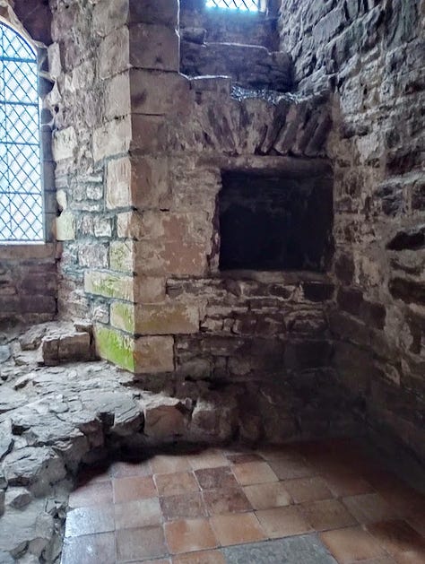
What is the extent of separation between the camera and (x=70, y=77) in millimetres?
3660

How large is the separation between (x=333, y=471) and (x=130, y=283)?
5.65ft

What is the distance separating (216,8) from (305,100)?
1778 millimetres

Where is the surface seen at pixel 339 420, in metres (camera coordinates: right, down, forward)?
(0.87, 0.96, 3.23)

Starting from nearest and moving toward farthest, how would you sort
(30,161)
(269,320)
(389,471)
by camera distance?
(389,471), (269,320), (30,161)

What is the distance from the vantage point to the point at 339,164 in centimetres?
329

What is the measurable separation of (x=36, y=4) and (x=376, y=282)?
135 inches

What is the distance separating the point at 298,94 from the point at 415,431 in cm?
258

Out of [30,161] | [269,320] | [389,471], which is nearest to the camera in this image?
[389,471]

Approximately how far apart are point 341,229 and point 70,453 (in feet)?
7.40

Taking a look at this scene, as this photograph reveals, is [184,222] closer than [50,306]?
Yes

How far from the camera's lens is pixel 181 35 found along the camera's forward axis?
3869 mm

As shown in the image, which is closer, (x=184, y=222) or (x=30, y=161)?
(x=184, y=222)

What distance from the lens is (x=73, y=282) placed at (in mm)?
3891

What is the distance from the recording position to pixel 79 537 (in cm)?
212

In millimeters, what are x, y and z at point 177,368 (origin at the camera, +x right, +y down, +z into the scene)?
(-242, 602, 3291)

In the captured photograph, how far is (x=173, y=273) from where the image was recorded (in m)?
3.20

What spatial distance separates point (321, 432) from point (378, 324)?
0.85 meters

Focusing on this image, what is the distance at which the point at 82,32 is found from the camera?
3.45 m

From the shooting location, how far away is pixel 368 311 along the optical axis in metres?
3.03

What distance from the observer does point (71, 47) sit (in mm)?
3613

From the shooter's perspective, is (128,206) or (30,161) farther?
(30,161)

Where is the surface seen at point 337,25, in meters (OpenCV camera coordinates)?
(0.86, -1.76, 3.22)
